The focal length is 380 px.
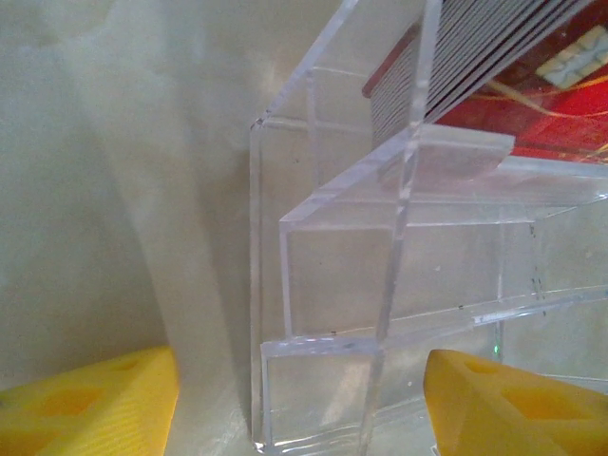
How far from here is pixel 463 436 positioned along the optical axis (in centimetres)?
7.3

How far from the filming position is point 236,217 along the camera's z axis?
101 mm

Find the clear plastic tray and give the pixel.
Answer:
(285,275)

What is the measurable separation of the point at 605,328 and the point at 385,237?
0.163m

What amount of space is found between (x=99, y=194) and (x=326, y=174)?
0.199 feet

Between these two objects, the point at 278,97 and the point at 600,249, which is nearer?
the point at 278,97

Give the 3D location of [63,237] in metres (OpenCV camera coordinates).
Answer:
(-0.052, 0.002, 0.083)

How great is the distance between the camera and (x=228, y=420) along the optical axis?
10.4cm

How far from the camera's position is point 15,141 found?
0.254 ft

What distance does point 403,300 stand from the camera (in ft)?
0.426

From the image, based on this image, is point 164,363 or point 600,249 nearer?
point 164,363

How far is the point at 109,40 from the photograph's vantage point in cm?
8.4

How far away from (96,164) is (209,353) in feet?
0.181

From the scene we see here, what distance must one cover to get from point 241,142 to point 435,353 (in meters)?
0.072

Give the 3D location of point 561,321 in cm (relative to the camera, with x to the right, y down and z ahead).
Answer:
(12.7, 4.4, 17.8)

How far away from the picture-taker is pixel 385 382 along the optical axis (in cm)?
12.9

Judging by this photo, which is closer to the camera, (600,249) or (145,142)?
(145,142)

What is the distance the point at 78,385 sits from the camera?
7.1 centimetres
